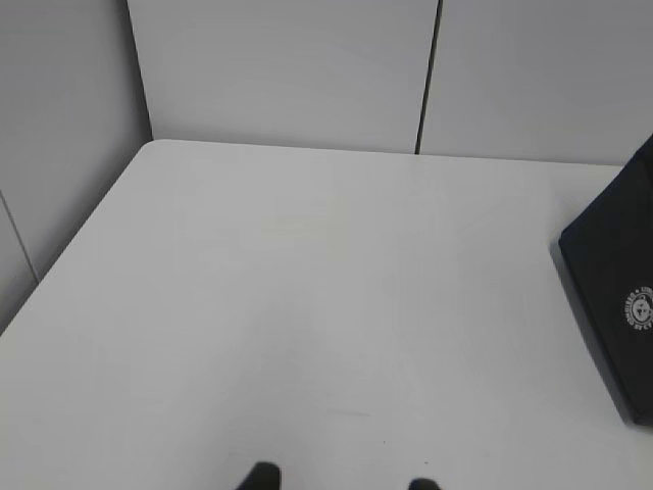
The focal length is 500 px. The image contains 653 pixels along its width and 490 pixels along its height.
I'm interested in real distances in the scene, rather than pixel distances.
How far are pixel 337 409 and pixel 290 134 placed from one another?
0.396 metres

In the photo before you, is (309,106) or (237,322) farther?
(309,106)

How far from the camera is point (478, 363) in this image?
42.3cm

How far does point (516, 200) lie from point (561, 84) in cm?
15.6

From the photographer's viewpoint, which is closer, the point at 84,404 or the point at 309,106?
the point at 84,404

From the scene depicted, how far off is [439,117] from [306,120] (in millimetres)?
172

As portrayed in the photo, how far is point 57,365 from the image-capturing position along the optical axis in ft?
1.358

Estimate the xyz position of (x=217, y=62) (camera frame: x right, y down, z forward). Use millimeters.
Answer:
(-138, -207, 619)

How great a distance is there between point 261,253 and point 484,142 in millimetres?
341

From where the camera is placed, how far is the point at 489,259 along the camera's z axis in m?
0.510

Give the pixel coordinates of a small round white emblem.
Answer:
(640, 305)

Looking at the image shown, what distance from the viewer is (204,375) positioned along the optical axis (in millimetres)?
411

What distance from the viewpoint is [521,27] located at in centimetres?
56.7

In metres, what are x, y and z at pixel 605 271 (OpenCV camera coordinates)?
(0.239, 0.035, 0.438)

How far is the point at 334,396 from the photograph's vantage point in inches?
15.79

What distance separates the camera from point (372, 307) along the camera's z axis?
1.519ft

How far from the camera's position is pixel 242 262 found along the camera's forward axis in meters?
0.500

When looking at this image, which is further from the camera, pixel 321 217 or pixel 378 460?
pixel 321 217
